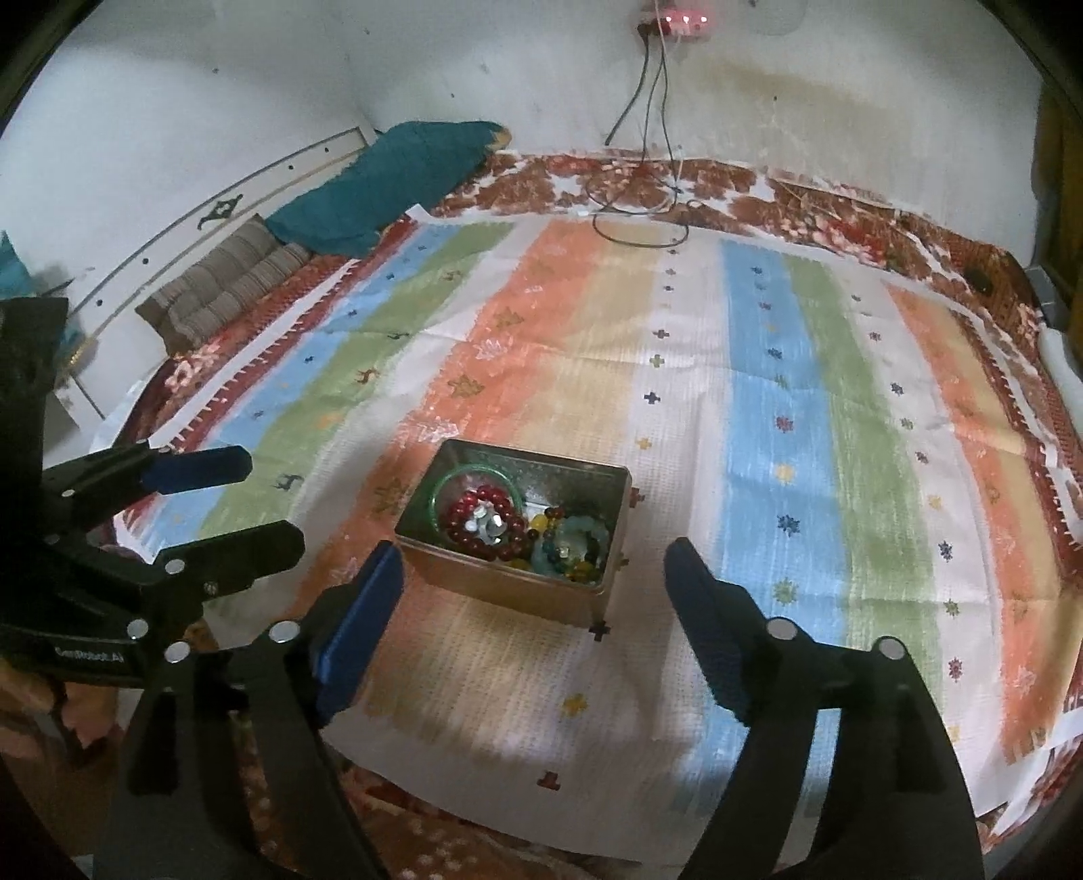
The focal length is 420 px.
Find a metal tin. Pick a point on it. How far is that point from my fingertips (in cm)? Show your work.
Where the fingertips would meet: at (543, 558), depth ≈ 12.9 cm
Metal tin: at (550, 480), depth ≈ 30.6 cm
Forward = object depth - fingertip depth = 30.6 - 12.9 = 17.7 cm
Right of the fingertips ≈ 0.7 cm
Down from the fingertips ≈ -0.9 cm
Total distance = √(forward² + right² + down²) = √(17.7² + 0.7² + (-0.9)²) = 17.7 cm
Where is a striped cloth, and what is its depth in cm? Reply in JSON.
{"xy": [806, 413], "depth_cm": 36.4}
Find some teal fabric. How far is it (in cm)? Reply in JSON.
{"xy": [419, 160], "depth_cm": 81.9}
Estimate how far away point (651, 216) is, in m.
0.707
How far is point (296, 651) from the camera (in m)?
0.068
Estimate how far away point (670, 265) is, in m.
0.575
